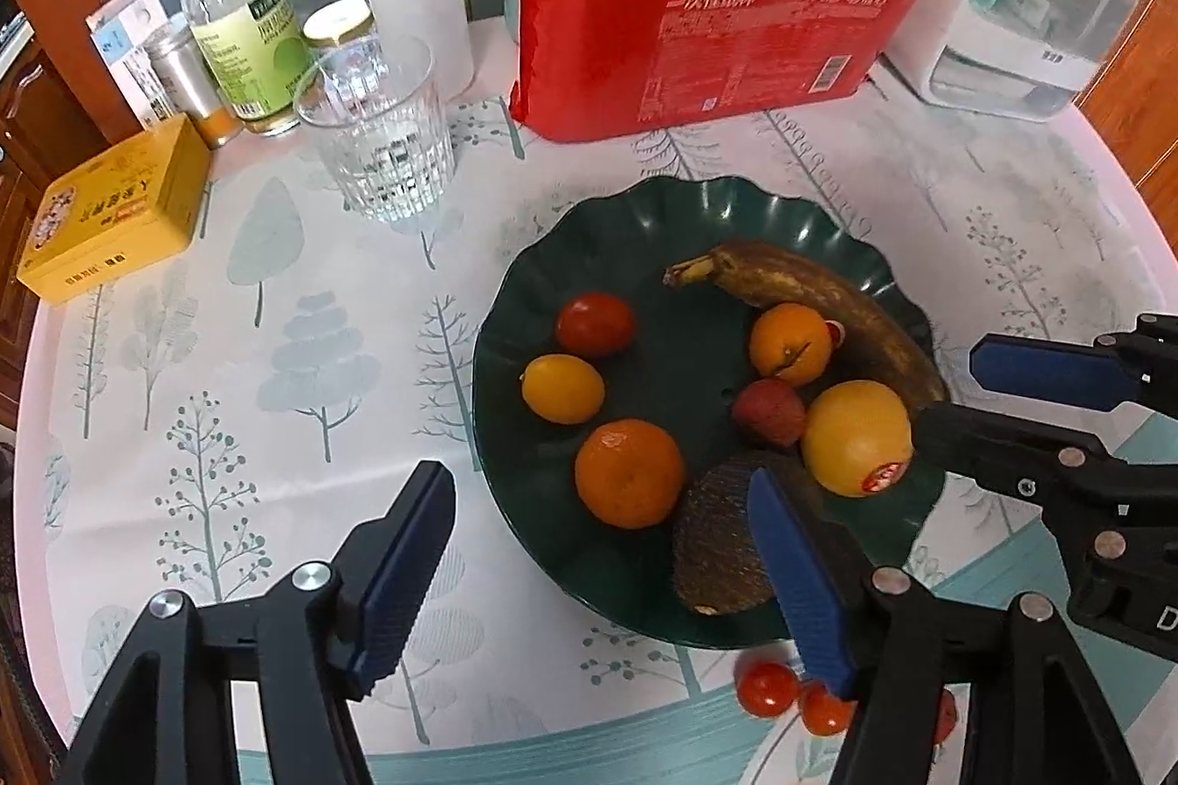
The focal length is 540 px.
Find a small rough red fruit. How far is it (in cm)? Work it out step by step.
Location: (770, 415)
Edge pixels: (747, 438), (795, 390)
Size in the image = √((795 − 747)² + (438 − 390)²) = 68 px
Physical size ≈ 3.1 cm
Depth = focal length × physical size ÷ size in the image = 540 × 3.1 ÷ 68 = 24.6 cm
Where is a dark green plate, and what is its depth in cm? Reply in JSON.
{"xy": [683, 371], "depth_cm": 26.5}
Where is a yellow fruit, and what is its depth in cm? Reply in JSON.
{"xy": [857, 443], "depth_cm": 20.8}
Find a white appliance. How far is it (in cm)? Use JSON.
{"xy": [964, 40], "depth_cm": 30.2}
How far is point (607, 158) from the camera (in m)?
0.33
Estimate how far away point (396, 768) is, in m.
0.18
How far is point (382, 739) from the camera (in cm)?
18.7
